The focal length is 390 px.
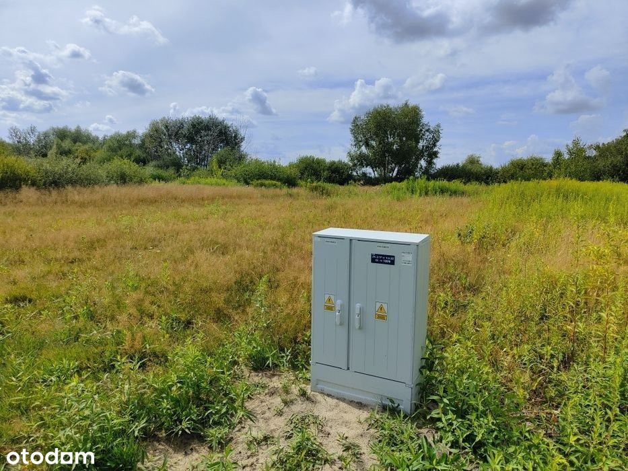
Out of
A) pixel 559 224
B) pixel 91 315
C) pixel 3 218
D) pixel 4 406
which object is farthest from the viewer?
pixel 3 218

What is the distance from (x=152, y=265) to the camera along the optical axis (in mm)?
6797

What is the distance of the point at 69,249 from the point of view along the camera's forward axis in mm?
7828

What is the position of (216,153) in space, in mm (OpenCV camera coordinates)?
(-10127, -8486, 40781)

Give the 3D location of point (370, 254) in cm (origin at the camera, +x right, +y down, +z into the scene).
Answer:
(47, 16, 326)

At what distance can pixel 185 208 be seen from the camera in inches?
533

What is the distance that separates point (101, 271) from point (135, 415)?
169 inches

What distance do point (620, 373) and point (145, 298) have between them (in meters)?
5.33

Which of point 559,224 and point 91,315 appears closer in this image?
point 91,315

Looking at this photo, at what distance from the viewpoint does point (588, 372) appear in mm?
3355

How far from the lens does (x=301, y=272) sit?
6270mm

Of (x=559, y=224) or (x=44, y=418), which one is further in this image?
(x=559, y=224)

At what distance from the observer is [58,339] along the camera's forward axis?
4.59 meters

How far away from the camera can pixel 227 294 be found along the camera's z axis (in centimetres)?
566

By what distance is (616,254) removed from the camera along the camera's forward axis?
4492mm

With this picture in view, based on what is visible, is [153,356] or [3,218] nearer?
[153,356]

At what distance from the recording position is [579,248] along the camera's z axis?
577 centimetres

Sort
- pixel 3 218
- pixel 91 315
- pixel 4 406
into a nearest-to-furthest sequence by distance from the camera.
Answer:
pixel 4 406 → pixel 91 315 → pixel 3 218

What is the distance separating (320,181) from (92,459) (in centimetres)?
2996

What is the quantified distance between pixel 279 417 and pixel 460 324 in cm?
239

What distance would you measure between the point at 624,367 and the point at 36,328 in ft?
20.1

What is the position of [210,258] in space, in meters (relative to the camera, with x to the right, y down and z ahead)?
(-1.85, 0.41, 7.01)

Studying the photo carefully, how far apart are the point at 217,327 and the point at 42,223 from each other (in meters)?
7.99
